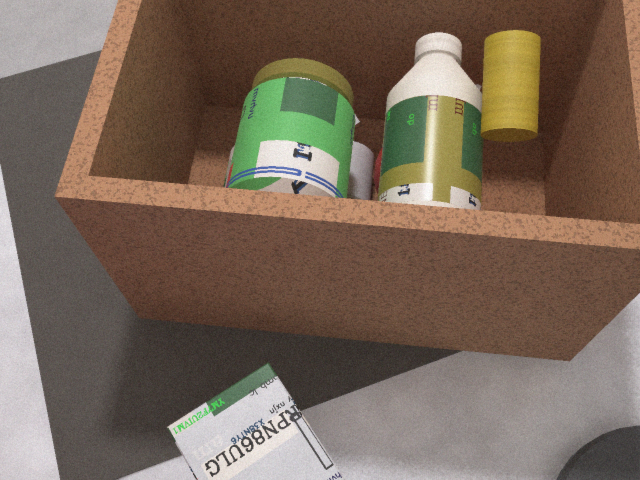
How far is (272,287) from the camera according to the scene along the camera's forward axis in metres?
0.42

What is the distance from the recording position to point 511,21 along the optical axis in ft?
1.50

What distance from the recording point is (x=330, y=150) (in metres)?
0.40

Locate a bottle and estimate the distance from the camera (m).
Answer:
(433, 131), 0.401 m

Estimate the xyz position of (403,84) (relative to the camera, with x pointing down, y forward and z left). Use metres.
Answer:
(-0.094, 0.423, -0.050)

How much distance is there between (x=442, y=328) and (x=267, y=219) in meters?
0.16

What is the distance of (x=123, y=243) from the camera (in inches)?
15.19

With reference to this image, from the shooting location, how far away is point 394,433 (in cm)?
45.9

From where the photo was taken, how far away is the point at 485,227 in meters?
0.33

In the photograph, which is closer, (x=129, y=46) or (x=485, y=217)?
(x=485, y=217)

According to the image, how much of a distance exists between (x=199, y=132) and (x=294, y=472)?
30.6 centimetres

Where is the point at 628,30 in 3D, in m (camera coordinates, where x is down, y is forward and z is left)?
(-0.116, 0.387, -0.170)

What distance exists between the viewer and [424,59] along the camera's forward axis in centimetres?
43.9

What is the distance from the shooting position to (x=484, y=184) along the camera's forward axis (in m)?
0.54

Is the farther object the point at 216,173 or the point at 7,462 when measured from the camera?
the point at 216,173

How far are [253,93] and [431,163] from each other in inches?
4.54

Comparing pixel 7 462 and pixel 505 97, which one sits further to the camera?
pixel 7 462

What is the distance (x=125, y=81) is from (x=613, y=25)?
0.28 metres
